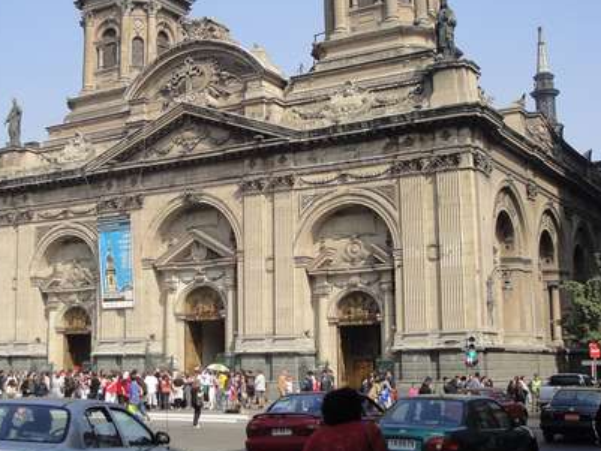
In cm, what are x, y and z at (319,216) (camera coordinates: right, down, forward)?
(80, -38, 4215)

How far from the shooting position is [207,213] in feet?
151

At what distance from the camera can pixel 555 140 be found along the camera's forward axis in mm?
51344

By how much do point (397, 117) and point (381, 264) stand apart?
6027 millimetres

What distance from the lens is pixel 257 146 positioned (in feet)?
142

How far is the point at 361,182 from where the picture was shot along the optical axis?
41.3 m

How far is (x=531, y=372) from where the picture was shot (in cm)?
4304

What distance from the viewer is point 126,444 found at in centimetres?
1154

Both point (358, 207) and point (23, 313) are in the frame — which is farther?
point (23, 313)

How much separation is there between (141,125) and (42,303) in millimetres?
10655

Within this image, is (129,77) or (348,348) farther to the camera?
(129,77)

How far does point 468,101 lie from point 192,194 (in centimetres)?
1315

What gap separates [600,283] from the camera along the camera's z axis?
1839 inches

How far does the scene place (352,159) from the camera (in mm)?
41568

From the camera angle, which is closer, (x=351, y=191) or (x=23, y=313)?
(x=351, y=191)

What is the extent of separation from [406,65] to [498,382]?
48.6 feet

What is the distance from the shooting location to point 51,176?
49.5 metres

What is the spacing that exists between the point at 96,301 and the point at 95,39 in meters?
17.6

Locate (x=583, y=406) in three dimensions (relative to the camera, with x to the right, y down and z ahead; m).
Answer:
(7.01, 4.51, 25.91)

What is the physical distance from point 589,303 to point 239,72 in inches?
744

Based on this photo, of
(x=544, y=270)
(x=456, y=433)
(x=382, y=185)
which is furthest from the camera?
(x=544, y=270)

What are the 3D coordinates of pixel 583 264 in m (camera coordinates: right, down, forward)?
(15.17, 2.08, 55.80)

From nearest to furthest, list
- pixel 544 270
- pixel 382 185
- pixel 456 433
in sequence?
1. pixel 456 433
2. pixel 382 185
3. pixel 544 270
